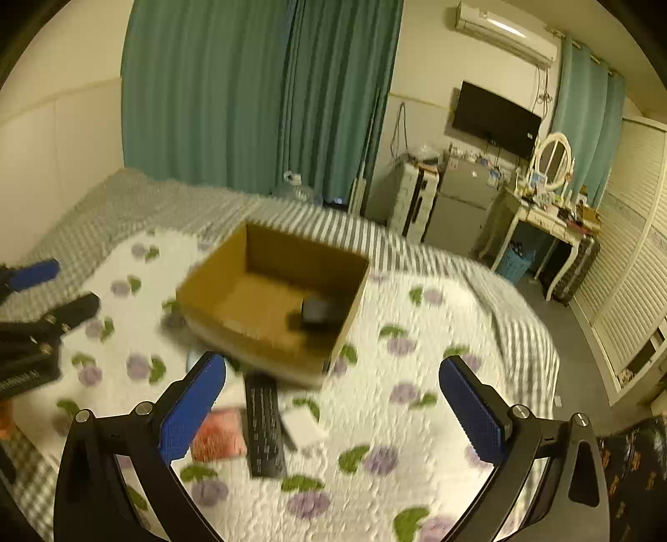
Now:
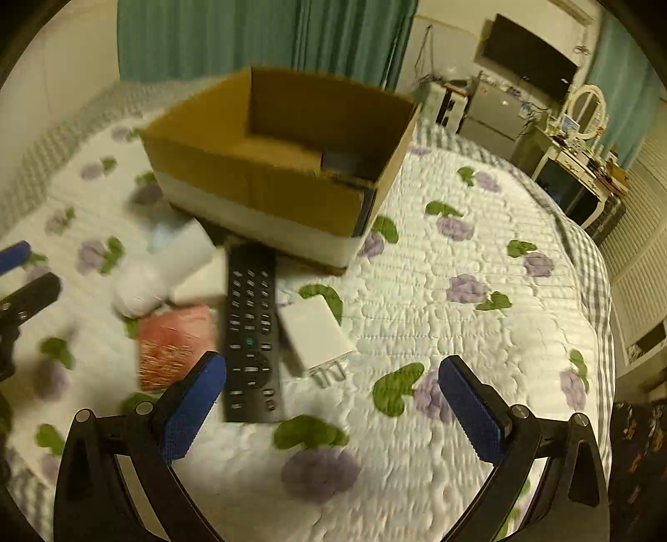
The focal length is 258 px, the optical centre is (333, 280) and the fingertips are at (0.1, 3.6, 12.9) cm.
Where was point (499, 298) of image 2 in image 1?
[428, 397]
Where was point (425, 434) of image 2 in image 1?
[368, 483]
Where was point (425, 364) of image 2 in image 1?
[370, 444]
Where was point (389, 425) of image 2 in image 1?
[347, 478]
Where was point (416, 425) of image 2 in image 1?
[363, 478]
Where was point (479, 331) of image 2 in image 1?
[407, 422]
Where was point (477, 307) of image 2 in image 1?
[410, 405]
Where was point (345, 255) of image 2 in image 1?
[319, 381]
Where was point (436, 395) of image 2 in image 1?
[376, 463]
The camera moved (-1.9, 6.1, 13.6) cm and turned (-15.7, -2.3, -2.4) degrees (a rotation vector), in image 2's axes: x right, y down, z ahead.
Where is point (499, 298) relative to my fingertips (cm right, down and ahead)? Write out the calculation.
Same point in image 1: (428, 397)
Lens distortion: too large to triangulate
Depth by eye ≈ 21.9 cm
Right of the camera ≈ 16.7 cm
Down from the camera ≈ 1.8 cm
Offset = (right, down, depth) - fingertips = (16.7, 1.8, 21.9) - (0.1, 3.6, 12.9) = (16.6, -1.8, 9.0) cm
Between the fingers? no
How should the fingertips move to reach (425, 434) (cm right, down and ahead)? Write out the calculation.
Same point in image 1: (368, 483)
Lens distortion: too large to triangulate
Depth by eye ≈ 14.0 cm
Right of the camera ≈ 6.0 cm
Down from the camera ≈ 10.1 cm
Offset = (right, down, depth) - fingertips = (6.0, 10.1, 14.0) - (0.1, 3.6, 12.9) = (5.9, 6.5, 1.1) cm
Between the fingers? no
